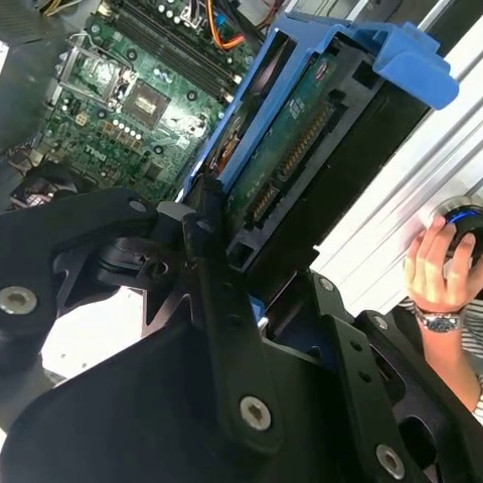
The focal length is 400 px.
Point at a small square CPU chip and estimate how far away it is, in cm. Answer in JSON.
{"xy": [146, 105], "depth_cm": 44.5}
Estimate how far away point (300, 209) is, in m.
0.114
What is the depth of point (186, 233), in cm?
11.0
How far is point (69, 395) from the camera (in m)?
0.060
